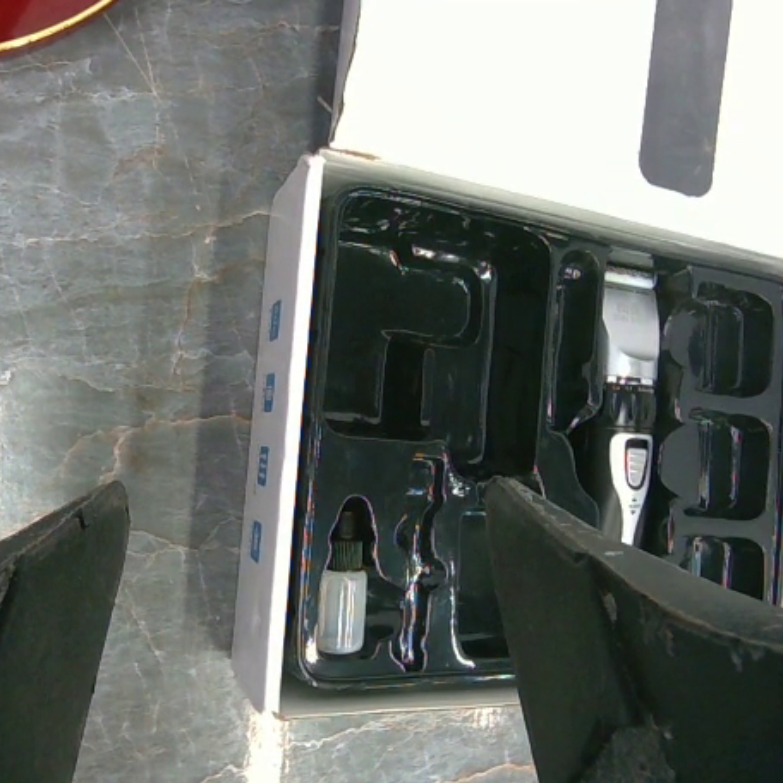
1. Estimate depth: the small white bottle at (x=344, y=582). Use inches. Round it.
10 in
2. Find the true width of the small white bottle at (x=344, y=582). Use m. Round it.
0.02 m
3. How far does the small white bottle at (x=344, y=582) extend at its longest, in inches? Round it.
2 in
